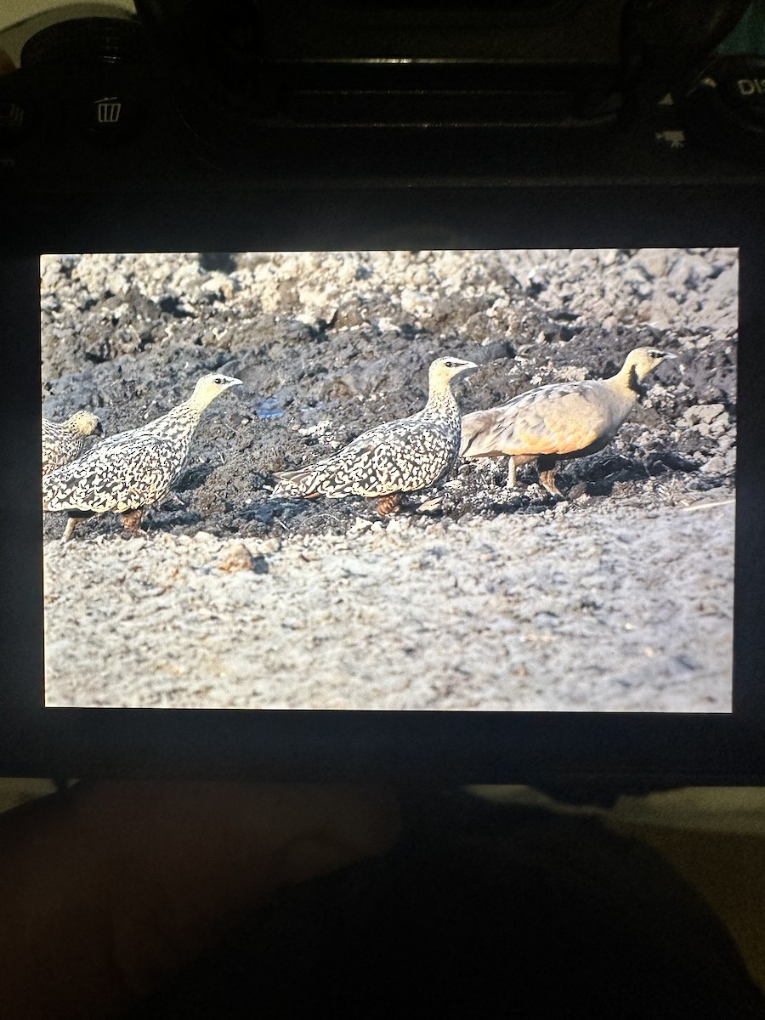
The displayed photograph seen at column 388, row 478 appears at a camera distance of 6.9 cm.
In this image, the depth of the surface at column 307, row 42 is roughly 6.1 cm.
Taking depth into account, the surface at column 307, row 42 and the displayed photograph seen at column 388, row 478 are 3.6 cm apart.
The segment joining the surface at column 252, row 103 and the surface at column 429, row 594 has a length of 4.5 cm.
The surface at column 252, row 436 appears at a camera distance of 6.9 cm.
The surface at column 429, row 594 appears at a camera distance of 6.9 cm.
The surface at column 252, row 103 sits 6.4 cm from the camera.
